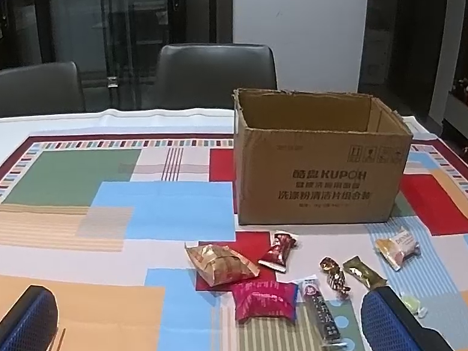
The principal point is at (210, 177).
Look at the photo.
Q: Where would the dark bar be in the camera's coordinate system (x right, y down, z forward)? Give x, y, z in millimeters.
A: (123, 141, 360)
Q: Assuming the axes x right, y down, z forward, what is the location of the pink pack in millimeters relative to the camera?
A: (59, 121, 371)
